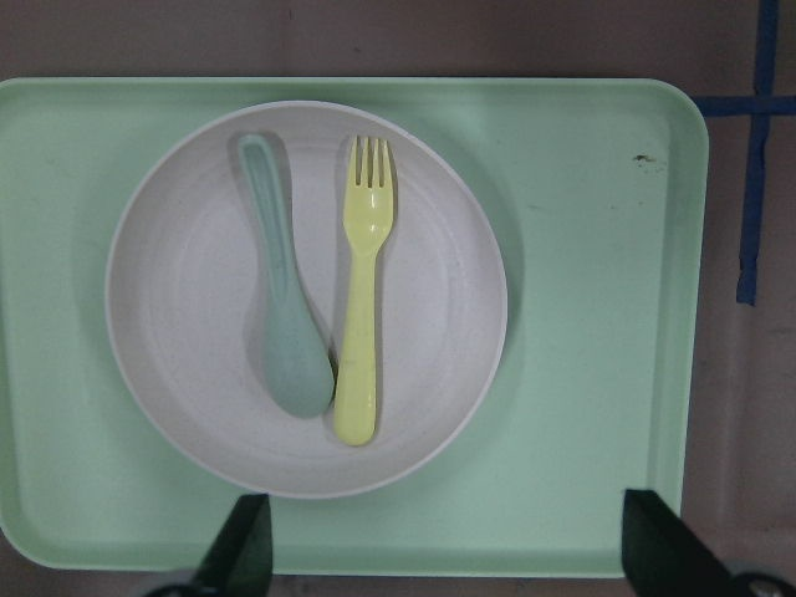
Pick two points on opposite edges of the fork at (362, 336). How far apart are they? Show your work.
True size ≈ 15.8 cm
Edges: (357, 445), (372, 139)
Size in pixels = √((372 - 357)² + (445 - 139)²) = 306 px
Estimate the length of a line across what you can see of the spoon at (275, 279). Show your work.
True size ≈ 14.8 cm
Edges: (242, 137), (308, 417)
Size in pixels = √((308 - 242)² + (417 - 137)²) = 288 px
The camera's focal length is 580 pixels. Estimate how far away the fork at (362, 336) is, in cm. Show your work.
Depth = focal length × true size / size in pixels = 580 × 15.8 / 306 = 29.9 cm
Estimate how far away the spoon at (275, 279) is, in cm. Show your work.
Depth = focal length × true size / size in pixels = 580 × 14.8 / 288 = 29.8 cm
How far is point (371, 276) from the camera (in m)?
0.293
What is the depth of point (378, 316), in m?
0.304
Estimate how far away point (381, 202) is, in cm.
28.7
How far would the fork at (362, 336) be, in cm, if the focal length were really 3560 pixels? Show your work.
Depth = focal length × true size / size in pixels = 3560 × 15.8 / 306 = 183.8 cm
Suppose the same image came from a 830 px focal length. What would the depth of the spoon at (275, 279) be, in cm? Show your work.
Depth = focal length × true size / size in pixels = 830 × 14.8 / 288 = 42.7 cm
